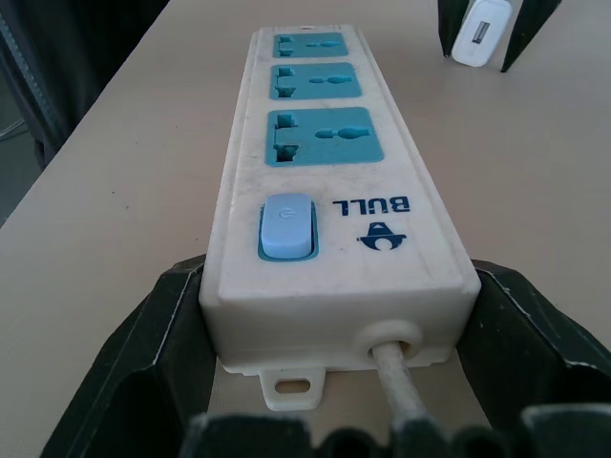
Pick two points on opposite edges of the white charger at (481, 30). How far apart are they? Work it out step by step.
Real size: about 2.3 cm
Edge pixels: (464, 22), (499, 39)
Size in the image = sqrt((499 - 464)^2 + (39 - 22)^2) = 39 px
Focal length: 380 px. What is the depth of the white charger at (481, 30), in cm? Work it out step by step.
Depth = focal length * real size / size in the image = 380 * 2.3 / 39 = 22.4 cm
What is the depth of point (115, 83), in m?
0.22
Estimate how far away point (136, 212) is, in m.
0.14
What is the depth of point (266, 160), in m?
0.10
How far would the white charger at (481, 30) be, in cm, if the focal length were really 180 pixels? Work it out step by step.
Depth = focal length * real size / size in the image = 180 * 2.3 / 39 = 10.6 cm
